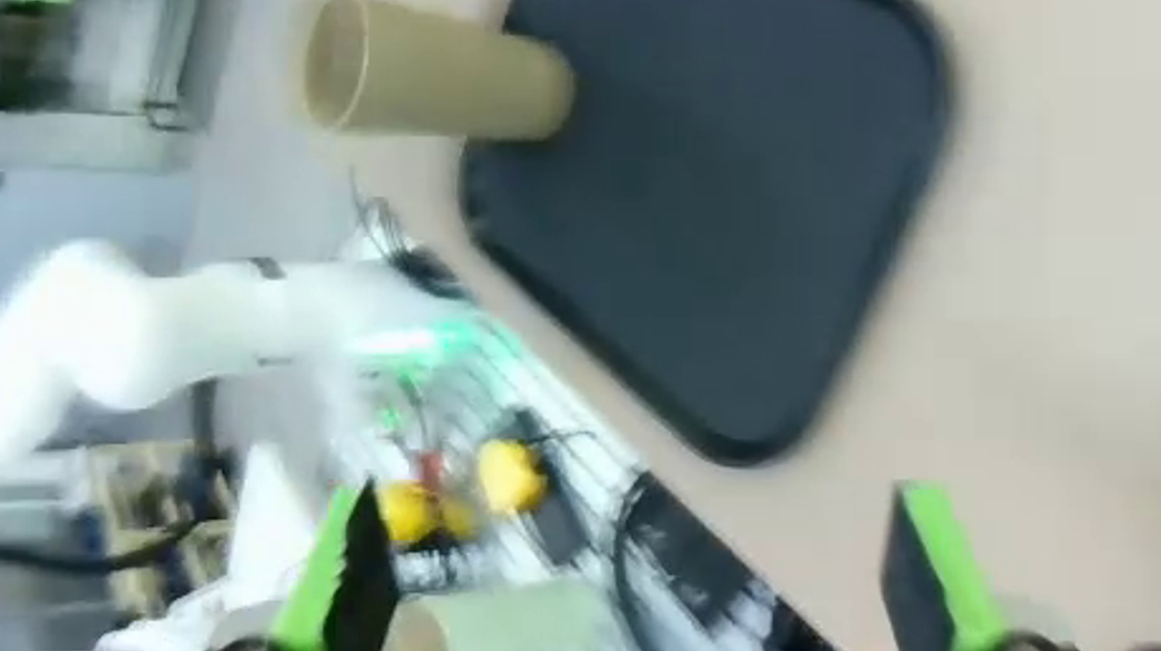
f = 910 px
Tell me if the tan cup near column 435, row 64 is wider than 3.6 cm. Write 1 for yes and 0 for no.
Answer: 1
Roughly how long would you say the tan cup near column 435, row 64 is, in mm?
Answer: I make the tan cup near column 435, row 64 about 181 mm.
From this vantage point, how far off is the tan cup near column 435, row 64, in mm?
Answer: Its depth is about 501 mm.
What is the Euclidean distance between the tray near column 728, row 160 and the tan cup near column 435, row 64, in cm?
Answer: It's about 17.3 cm.
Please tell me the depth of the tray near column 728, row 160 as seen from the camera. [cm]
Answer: The tray near column 728, row 160 sits about 48.8 cm away.
